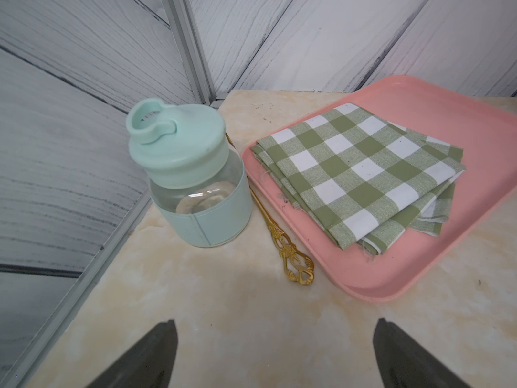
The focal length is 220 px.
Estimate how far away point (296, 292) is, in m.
0.172
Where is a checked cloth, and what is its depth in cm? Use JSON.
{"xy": [350, 167], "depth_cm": 22.7}
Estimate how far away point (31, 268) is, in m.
0.211
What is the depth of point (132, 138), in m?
0.136
